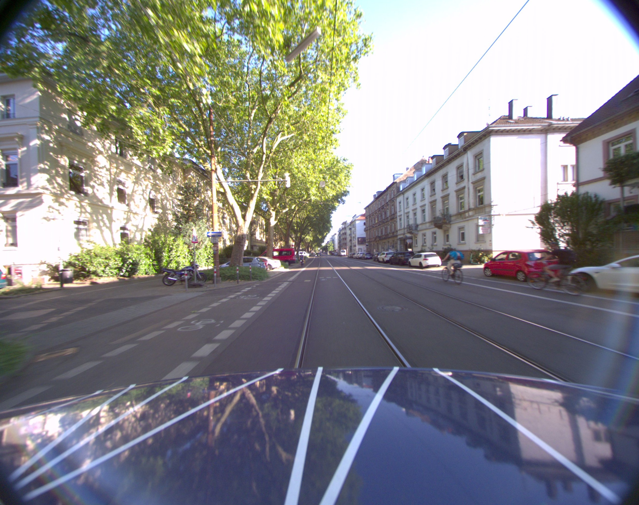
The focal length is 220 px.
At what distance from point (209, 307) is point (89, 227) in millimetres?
15583

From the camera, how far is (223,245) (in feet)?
127

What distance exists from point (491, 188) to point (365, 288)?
61.1 feet

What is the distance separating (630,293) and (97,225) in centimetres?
2771

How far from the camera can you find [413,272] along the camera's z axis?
58.2 feet

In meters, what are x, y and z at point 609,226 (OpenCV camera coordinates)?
(14.20, -1.42, 11.05)

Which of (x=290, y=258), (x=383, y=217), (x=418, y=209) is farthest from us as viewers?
(x=383, y=217)

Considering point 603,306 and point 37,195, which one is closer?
point 603,306

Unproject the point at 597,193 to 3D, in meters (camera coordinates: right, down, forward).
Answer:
(15.78, -3.53, 12.81)

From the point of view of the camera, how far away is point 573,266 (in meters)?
7.29

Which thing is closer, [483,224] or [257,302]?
[257,302]

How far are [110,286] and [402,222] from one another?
132 feet

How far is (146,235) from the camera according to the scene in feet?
69.1

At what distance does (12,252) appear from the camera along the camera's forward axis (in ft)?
43.7

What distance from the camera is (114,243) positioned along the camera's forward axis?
17.7 meters

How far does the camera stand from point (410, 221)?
38.4 metres

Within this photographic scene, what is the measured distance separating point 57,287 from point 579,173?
3131cm

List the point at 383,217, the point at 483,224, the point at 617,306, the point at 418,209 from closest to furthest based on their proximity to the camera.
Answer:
the point at 617,306 → the point at 483,224 → the point at 418,209 → the point at 383,217

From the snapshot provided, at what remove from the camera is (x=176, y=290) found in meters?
11.1

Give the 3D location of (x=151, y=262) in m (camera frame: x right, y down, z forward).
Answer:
(-12.78, 0.54, 16.91)

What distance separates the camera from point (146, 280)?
51.0 feet

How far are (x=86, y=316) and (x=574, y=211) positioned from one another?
22707mm

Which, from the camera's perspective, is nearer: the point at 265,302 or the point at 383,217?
the point at 265,302
